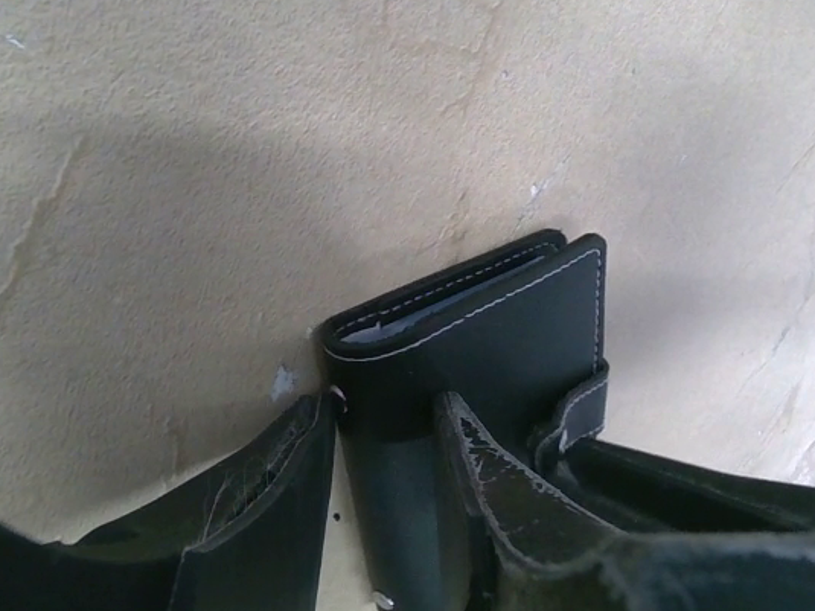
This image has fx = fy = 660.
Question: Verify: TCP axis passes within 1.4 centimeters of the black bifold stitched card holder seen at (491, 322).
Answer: No

